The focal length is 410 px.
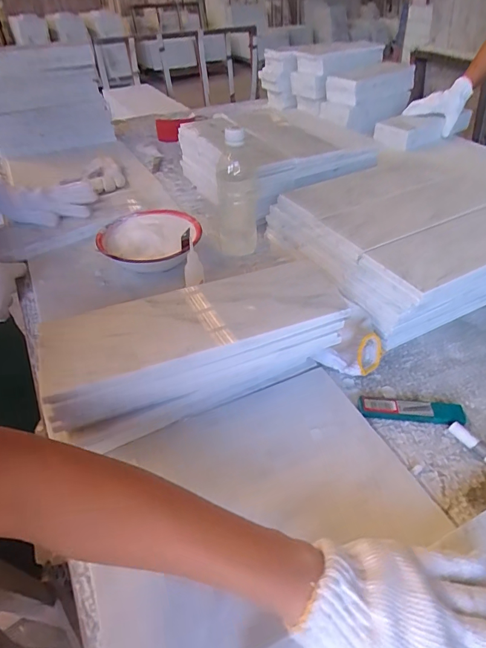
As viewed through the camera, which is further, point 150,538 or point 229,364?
point 229,364

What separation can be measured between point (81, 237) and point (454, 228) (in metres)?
0.653

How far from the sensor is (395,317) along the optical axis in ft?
1.710

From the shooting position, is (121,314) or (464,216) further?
(464,216)

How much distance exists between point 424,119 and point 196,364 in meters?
1.220

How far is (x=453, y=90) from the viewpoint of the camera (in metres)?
1.202

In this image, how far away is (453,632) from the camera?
26.2 cm

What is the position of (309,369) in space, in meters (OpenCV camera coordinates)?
(0.085, 0.057, 0.516)

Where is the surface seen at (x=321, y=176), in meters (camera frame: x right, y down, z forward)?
(0.165, -0.311, 0.854)

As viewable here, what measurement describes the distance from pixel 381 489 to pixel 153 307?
29.5cm

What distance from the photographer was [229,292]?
449 mm

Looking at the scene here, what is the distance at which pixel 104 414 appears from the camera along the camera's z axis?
386mm

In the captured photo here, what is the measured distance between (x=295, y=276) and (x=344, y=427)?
0.588 feet

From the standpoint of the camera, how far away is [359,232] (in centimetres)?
59.4

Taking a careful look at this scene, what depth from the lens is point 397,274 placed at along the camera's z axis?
1.686 feet

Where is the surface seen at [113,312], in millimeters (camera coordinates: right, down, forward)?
(-137, -12, 428)

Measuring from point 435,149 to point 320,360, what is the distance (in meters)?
1.038

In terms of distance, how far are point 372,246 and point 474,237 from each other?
0.473 ft

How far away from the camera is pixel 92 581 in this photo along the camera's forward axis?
353 mm

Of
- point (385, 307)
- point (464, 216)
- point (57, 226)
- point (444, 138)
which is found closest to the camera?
point (385, 307)

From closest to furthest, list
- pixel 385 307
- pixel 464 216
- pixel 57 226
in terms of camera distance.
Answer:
pixel 385 307
pixel 464 216
pixel 57 226

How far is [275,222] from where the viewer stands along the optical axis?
2.339ft

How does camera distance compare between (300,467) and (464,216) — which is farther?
(464,216)
